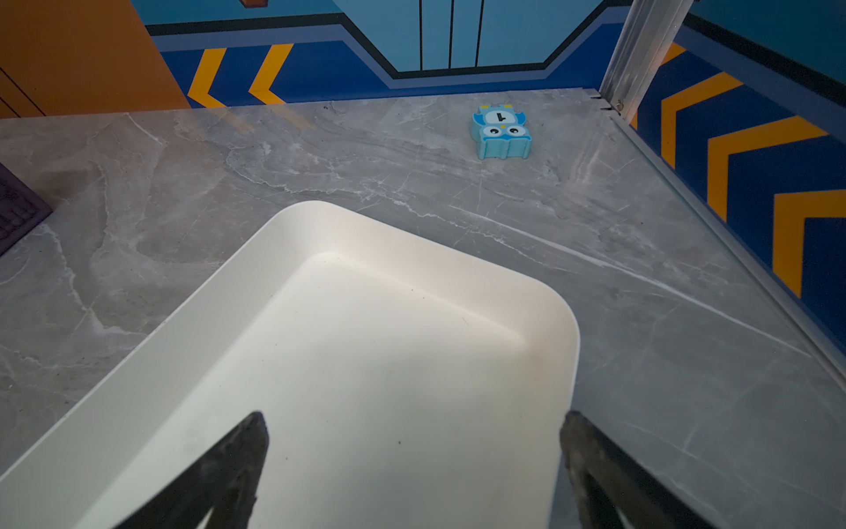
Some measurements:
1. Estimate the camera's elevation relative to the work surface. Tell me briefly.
The camera is at 172 mm.
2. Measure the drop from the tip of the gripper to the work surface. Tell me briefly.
The drop is 66 mm.
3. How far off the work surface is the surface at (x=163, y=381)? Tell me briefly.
It's 22 mm up.
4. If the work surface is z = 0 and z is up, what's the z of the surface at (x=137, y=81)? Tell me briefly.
It's 21 mm up.
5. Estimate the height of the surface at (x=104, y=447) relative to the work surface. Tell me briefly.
Its height is 27 mm.
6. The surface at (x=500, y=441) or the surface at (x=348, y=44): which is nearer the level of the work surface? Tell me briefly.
The surface at (x=500, y=441) is lower.
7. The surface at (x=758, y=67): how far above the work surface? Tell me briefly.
Its height is 58 mm.
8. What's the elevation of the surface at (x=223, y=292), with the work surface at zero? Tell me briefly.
Its height is 31 mm.
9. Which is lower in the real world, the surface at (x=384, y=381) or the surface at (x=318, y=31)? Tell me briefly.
The surface at (x=384, y=381) is lower.
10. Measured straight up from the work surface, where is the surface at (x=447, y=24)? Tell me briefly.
Its height is 61 mm.
